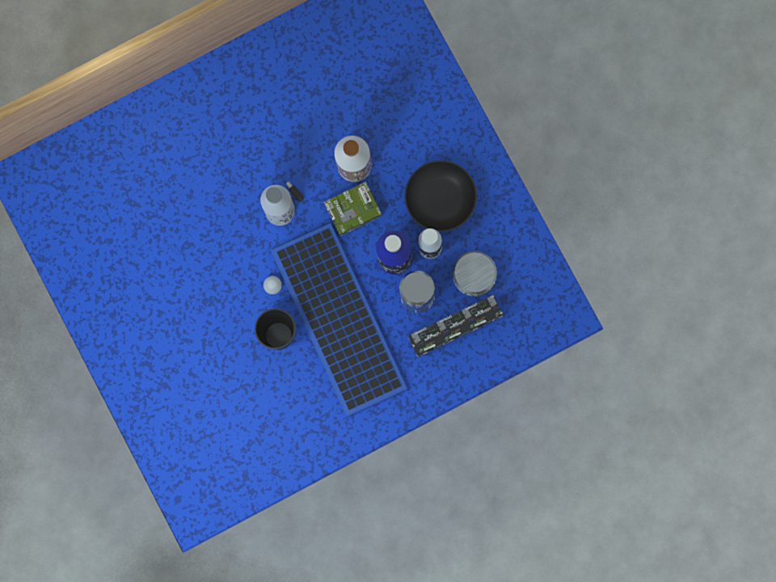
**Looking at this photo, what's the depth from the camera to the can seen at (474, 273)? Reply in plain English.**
I'd estimate 5.07 meters.

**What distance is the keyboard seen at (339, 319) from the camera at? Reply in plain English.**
The camera is 5.09 meters from the keyboard seen at (339, 319).

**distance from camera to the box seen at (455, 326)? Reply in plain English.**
I'd say 5.05 meters.

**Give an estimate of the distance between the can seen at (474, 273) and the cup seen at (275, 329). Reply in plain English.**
Roughly 0.40 meters.

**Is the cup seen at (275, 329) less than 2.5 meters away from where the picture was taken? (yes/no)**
no

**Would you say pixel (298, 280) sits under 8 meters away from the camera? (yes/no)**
yes

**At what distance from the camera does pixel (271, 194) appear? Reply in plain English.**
It's 4.96 meters away.

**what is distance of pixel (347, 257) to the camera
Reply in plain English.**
Approximately 5.12 meters.

